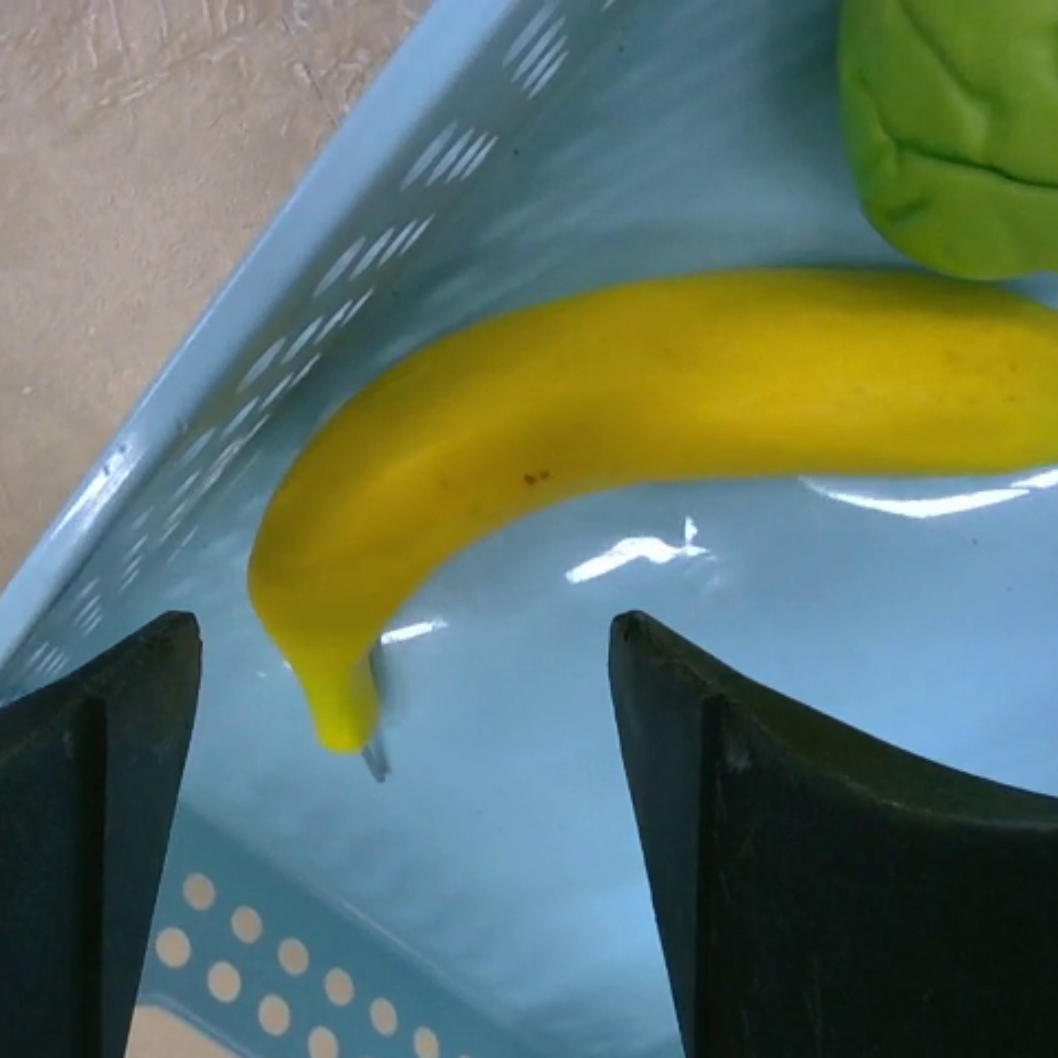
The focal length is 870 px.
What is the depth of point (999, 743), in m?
0.182
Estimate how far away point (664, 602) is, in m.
0.180
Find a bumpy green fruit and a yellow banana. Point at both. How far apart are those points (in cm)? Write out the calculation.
Bumpy green fruit: at (973, 98), depth ≈ 9.6 cm
Yellow banana: at (765, 373), depth ≈ 12.4 cm
Offset across the image ≈ 2.8 cm
Depth offset = 12.4 − 9.6 = 2.8 cm
Distance = √(offset across the image² + depth offset²) = √(2.8² + 2.8²) = 4.0 cm
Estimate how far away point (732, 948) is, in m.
0.095
